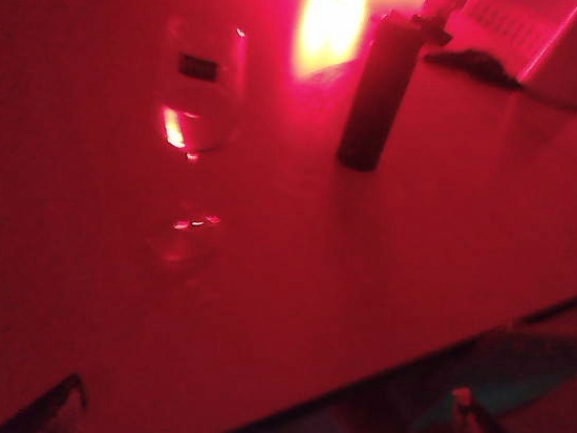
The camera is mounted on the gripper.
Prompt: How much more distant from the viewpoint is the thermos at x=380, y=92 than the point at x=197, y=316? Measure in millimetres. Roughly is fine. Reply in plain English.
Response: 167 millimeters behind.

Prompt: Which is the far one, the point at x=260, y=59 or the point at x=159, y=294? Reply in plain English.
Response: The farther one is the point at x=260, y=59.

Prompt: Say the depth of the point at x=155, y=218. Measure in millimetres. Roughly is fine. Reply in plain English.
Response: I'd say 522 millimeters.

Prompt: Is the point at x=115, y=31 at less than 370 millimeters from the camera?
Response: No.

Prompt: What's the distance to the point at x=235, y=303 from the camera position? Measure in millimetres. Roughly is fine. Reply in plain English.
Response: The depth is 455 millimeters.

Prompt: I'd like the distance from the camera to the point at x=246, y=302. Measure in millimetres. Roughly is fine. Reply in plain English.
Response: About 459 millimeters.

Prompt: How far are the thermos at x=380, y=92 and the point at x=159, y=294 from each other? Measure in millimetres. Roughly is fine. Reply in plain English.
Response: Roughly 365 millimeters.

